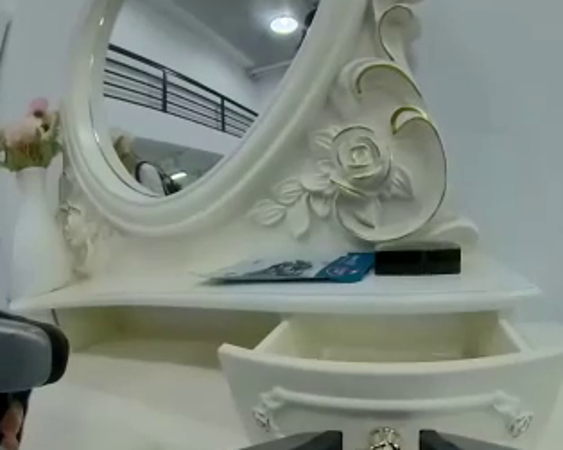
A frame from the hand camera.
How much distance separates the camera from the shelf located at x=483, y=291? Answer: 120 millimetres
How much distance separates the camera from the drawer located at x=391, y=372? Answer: 87 millimetres
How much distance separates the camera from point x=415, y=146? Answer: 241 millimetres
